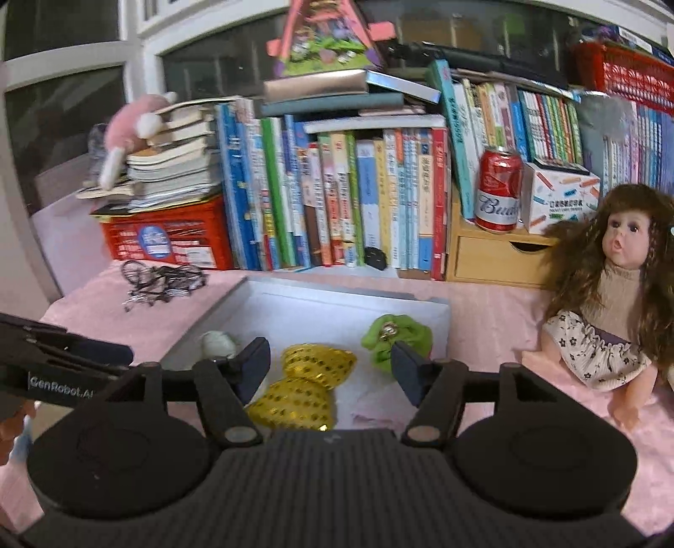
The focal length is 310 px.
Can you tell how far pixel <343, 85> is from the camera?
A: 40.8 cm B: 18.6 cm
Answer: A: 40.8 cm
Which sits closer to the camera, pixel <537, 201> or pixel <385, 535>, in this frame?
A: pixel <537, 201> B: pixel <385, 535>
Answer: B: pixel <385, 535>
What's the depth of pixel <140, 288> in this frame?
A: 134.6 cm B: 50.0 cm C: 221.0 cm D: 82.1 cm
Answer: B: 50.0 cm
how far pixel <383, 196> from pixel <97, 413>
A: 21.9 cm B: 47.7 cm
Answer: B: 47.7 cm
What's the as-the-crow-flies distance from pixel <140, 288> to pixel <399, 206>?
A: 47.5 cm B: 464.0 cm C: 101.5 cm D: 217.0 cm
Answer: A: 47.5 cm
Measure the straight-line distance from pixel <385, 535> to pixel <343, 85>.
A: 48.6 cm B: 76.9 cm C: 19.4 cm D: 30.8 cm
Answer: A: 48.6 cm
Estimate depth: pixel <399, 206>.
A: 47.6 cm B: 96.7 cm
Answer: A: 47.6 cm
